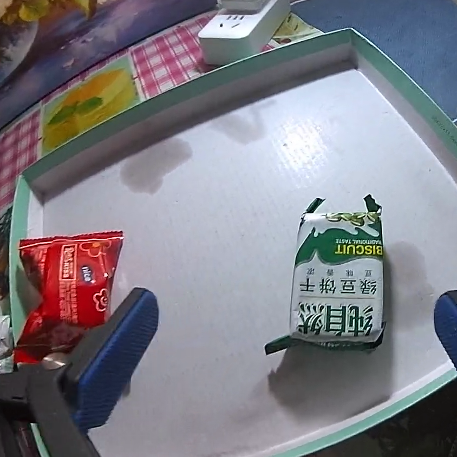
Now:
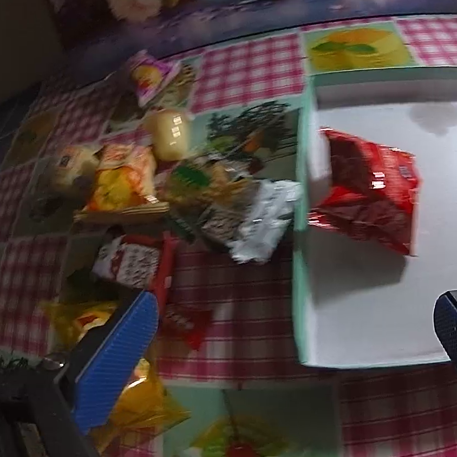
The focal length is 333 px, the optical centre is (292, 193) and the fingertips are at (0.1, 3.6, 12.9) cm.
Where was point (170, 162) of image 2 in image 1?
out of view
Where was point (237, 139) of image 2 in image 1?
out of view
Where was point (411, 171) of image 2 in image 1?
[99, 267]
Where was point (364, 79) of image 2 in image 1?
[66, 154]
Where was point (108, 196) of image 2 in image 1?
out of view
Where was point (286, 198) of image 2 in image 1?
out of view
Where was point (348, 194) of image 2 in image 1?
[32, 323]
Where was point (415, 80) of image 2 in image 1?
[121, 131]
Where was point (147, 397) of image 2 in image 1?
out of view
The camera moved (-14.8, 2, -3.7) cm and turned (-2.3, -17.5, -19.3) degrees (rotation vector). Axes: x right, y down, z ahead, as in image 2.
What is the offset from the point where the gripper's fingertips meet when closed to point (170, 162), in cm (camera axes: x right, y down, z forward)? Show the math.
Same point in image 1: out of view, so can't triangulate
Depth by eye ≈ 31.0 cm
Right of the camera ≈ -11.9 cm
Down from the camera ≈ -3.0 cm
From the fingertips = (right, down, depth) - fingertips = (-11.9, -3.0, 31.0) - (0.1, 3.6, 12.9) = (-12.0, -6.6, 18.1) cm
Between the fingers? no
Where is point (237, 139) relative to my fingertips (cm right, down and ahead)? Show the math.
Same point in image 1: out of view, so can't triangulate
Depth by eye ≈ 32.1 cm
Right of the camera = (x - centre x) * depth / focal length = (237 - 292) * 32.1 / 333 = -5.3 cm
Down from the camera = (y - centre y) * depth / focal length = (139 - 193) * 32.1 / 333 = -5.2 cm
From the fingertips = (right, down, depth) - fingertips = (-5.3, -5.2, 32.1) - (0.1, 3.6, 12.9) = (-5.4, -8.8, 19.2) cm
Between the fingers? no
